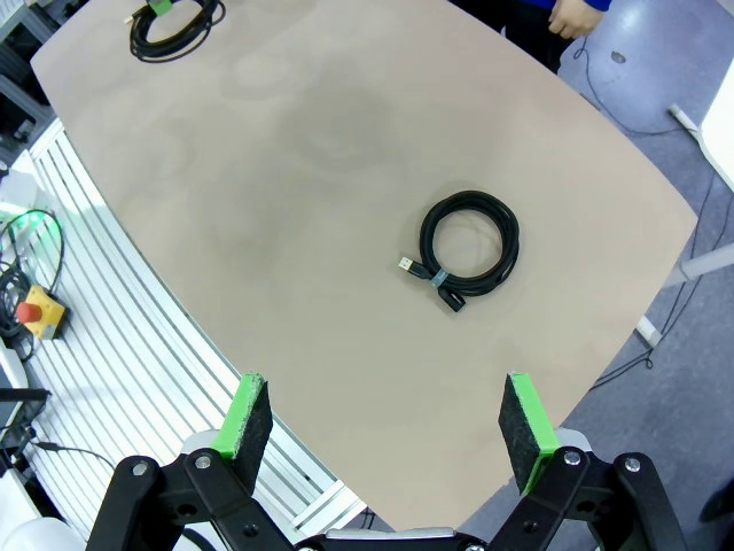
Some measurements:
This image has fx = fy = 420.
Quick one: depth of the surface at (546,387) in cm? about 44.7 centimetres
How far back from the lens is the surface at (227,54) in cm? about 55.6 centimetres
camera to the surface at (265,109) longer than camera to the surface at (688,179)? Return a boolean. false
